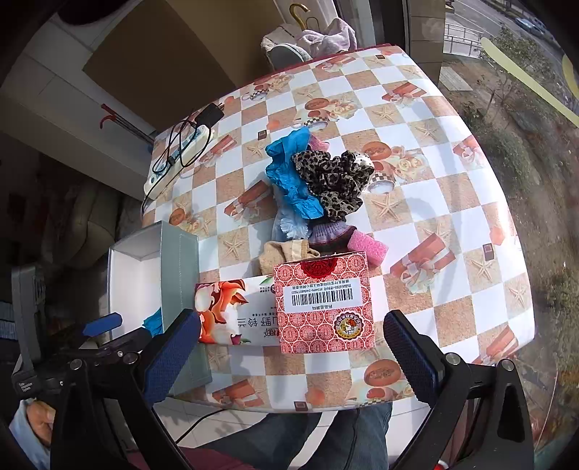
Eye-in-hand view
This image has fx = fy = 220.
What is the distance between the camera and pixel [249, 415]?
83.3 cm
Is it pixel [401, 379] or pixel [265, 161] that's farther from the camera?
pixel [265, 161]
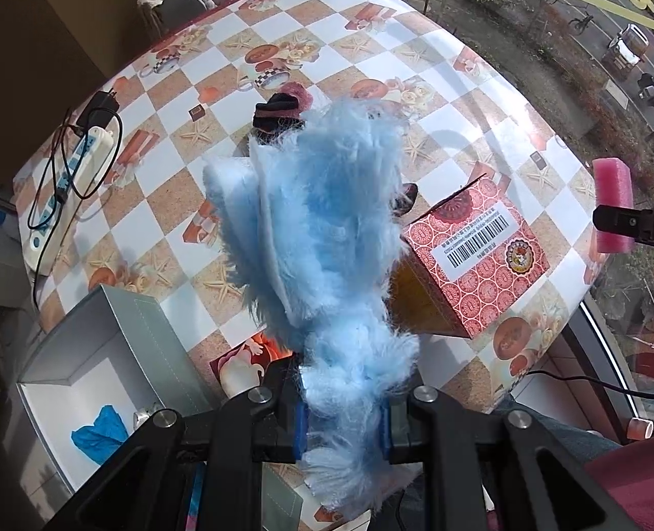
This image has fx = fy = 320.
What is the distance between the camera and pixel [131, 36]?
60.7 cm
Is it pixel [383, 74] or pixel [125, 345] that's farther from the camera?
pixel [383, 74]
